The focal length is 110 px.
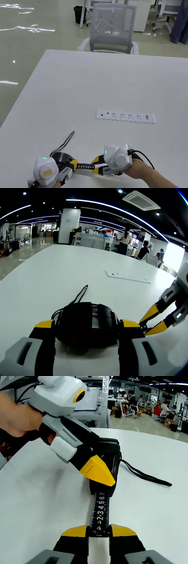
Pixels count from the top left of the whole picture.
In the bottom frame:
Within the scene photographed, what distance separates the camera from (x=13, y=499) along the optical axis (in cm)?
17.7

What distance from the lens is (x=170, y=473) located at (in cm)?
24.4

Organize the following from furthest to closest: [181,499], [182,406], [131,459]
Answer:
[182,406] → [131,459] → [181,499]

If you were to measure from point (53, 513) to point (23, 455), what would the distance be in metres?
0.251

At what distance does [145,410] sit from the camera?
14.417ft

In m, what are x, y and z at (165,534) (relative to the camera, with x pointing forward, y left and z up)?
(0.127, -0.116, -0.105)

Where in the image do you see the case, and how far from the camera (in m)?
(108, 456), 0.180 m

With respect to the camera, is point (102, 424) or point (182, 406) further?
point (182, 406)

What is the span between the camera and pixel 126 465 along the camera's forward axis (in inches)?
10.39

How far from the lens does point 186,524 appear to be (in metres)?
0.131

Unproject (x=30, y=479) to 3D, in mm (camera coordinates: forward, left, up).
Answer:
(223, 148, -22)

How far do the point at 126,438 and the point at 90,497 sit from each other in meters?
0.293

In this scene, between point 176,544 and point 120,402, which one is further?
point 120,402

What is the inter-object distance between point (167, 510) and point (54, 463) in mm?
279

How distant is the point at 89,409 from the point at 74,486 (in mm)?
1014

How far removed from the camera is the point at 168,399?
12.381 feet

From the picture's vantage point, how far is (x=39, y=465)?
26.2cm

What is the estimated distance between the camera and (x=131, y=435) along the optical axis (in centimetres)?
42.2
